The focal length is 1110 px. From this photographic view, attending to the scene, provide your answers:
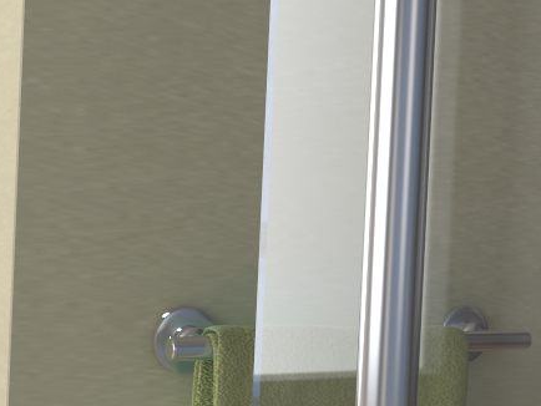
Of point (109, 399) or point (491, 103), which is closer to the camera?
point (491, 103)

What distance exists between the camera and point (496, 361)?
12.2 inches

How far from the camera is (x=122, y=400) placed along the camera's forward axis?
76 centimetres

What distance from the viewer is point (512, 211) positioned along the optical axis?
0.31 metres

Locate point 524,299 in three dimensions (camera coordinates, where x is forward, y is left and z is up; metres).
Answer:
(0.30, -0.07, -0.03)

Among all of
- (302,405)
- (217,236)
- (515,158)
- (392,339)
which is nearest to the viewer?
(392,339)

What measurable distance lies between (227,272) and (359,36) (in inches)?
16.5

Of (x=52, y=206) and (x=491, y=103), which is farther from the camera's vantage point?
(x=52, y=206)

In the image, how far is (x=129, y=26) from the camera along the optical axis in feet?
2.48

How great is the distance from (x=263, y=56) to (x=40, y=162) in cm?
17

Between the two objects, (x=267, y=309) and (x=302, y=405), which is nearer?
(x=302, y=405)

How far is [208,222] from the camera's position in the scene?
0.78 meters

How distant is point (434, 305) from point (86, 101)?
1.48ft

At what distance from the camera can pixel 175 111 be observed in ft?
2.53

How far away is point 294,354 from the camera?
423 millimetres

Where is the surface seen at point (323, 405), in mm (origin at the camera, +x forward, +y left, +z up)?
(401, -19, -74)

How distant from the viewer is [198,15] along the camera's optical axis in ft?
2.55

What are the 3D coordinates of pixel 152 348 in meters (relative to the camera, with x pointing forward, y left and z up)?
(0.76, 0.08, -0.10)

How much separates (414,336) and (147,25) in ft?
1.71

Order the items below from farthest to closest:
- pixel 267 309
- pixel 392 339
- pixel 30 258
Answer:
1. pixel 30 258
2. pixel 267 309
3. pixel 392 339

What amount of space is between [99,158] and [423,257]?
50cm

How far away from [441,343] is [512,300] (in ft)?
0.12

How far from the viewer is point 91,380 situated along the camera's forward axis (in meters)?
0.75
